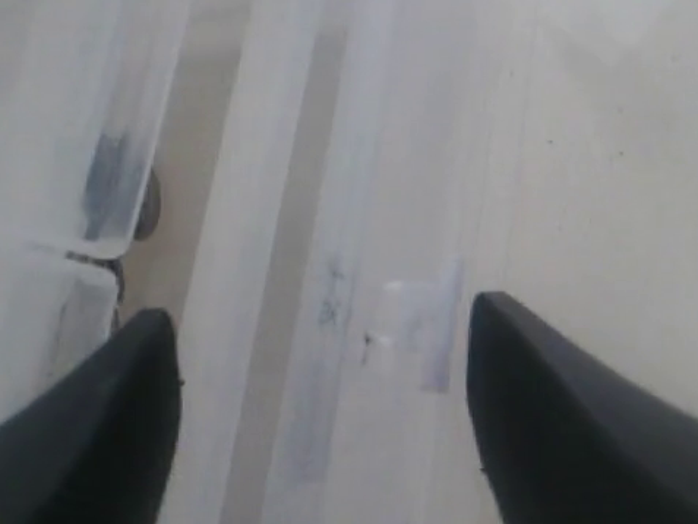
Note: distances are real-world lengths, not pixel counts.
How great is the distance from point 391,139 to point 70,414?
0.763ft

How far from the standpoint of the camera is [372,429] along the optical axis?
274mm

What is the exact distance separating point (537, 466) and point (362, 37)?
27.0cm

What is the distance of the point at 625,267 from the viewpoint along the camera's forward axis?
242 millimetres

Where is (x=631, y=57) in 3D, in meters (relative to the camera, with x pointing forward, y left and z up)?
(0.257, -0.099, 0.072)

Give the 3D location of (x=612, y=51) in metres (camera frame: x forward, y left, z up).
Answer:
(0.260, -0.094, 0.075)

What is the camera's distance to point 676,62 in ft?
0.815

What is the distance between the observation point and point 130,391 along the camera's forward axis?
9.5cm

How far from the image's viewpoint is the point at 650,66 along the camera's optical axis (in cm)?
25.3

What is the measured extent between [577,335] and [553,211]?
0.145 feet

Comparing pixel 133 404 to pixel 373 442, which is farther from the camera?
pixel 373 442

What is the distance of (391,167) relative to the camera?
0.298 metres

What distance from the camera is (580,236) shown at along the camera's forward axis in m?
0.252

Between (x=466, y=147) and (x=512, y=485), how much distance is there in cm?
20.6

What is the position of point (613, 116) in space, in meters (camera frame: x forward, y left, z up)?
(0.255, -0.092, 0.051)

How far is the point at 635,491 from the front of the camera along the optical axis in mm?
66

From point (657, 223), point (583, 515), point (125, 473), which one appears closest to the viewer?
point (583, 515)

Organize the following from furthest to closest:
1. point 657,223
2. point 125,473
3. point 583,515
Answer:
point 657,223
point 125,473
point 583,515

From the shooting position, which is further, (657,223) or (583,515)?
(657,223)

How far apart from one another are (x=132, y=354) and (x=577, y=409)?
0.058 metres

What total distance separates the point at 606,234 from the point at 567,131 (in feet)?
0.136

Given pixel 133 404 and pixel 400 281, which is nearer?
pixel 133 404

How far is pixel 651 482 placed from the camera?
0.069 metres
